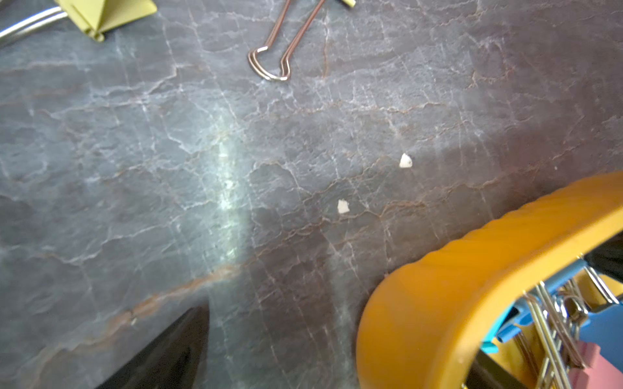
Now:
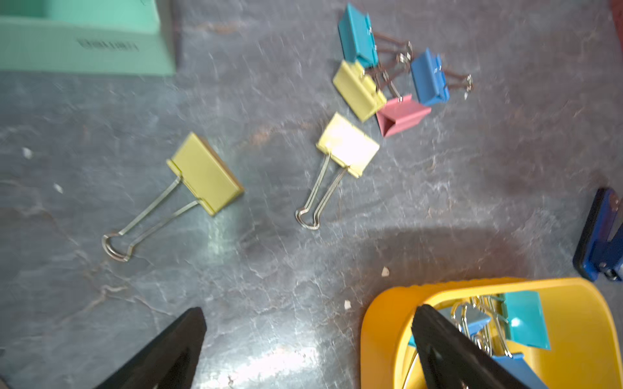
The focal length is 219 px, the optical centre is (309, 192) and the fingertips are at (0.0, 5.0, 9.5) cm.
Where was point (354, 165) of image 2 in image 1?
out of view
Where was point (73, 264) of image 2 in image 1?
out of view
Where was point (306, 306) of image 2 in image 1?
[272, 204]
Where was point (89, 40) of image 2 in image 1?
out of view
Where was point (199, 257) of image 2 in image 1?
[73, 111]
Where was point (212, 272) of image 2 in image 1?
[98, 136]
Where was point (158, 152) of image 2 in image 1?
out of view
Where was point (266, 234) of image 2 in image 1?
[198, 84]
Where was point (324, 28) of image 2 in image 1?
out of view
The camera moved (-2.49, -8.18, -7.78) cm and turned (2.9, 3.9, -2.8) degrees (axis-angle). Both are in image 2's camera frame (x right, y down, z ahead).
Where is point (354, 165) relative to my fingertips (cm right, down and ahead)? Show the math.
In image 1: out of view, so can't triangulate
Estimated depth ~ 20.9 cm
Right of the camera ~ 4.3 cm
Down from the camera ~ -2.4 cm
From the fingertips = (right, down, depth) - fingertips = (4.3, -2.4, 20.9) - (0.0, 5.0, 9.5) = (4.3, -7.4, 11.4) cm
Between the fingers? no
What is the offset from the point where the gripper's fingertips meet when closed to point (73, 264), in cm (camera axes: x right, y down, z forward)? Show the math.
In image 1: out of view, so can't triangulate
Estimated depth ~ 14.6 cm
Right of the camera ~ -15.8 cm
Down from the camera ~ 4.5 cm
From the fingertips = (right, down, depth) - fingertips = (-15.8, 4.5, 14.6) - (0.0, 5.0, 9.5) = (-15.8, -0.5, 5.1) cm
Between the fingers? no
